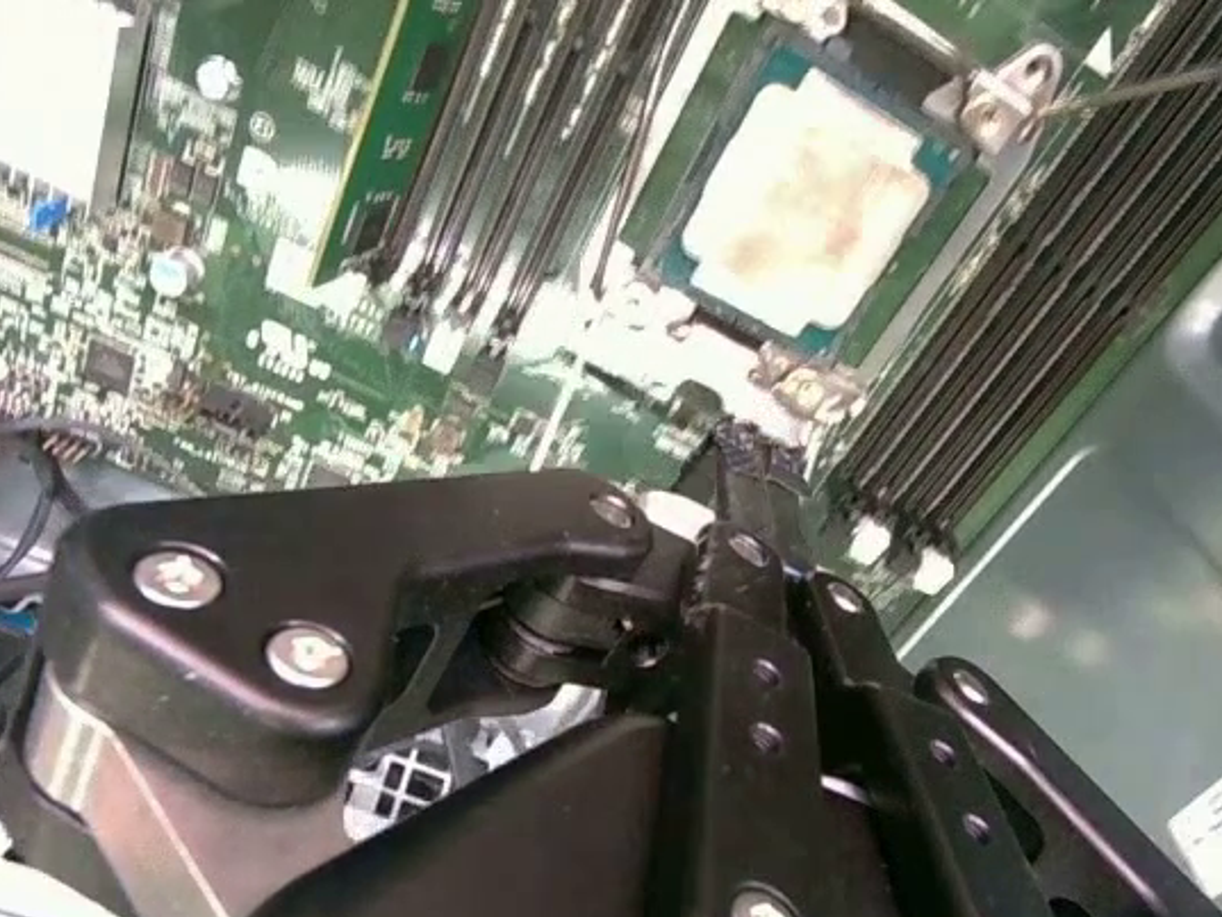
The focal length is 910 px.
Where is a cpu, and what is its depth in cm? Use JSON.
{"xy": [804, 196], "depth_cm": 19.1}
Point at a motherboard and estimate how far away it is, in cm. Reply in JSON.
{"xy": [296, 340], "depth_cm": 21.8}
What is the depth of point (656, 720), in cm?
8.7
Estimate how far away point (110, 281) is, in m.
0.21
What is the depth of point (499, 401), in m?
0.23
